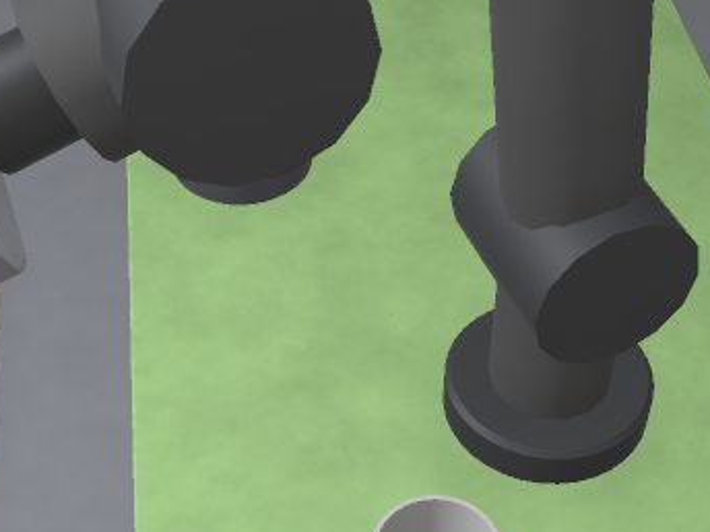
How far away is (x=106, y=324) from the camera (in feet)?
6.68

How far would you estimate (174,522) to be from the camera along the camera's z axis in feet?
2.83

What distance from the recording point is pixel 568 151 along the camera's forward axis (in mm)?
710

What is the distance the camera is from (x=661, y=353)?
963 mm

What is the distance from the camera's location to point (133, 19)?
520 mm

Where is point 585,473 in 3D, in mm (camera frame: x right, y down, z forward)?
(151, 136, 872)

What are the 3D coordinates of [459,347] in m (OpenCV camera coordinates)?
(0.072, 0.056, 0.921)

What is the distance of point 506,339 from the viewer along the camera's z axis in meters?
0.85

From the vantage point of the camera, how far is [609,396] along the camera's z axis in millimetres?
889

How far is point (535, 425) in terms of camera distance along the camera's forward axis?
2.860 ft

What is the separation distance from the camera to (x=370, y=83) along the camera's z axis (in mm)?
570
